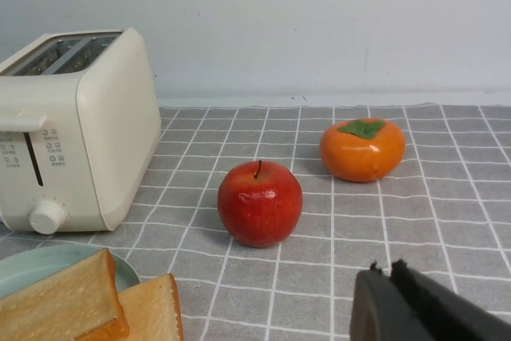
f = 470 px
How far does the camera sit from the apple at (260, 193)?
42 centimetres

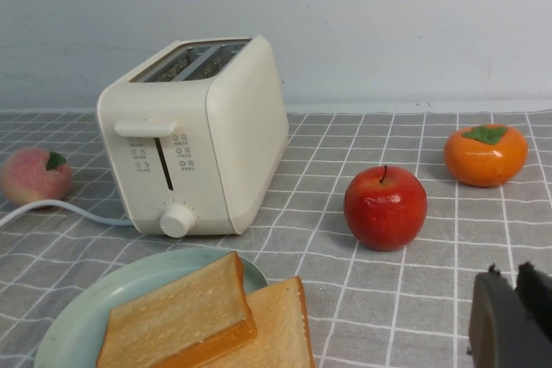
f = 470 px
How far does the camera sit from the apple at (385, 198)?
42 centimetres

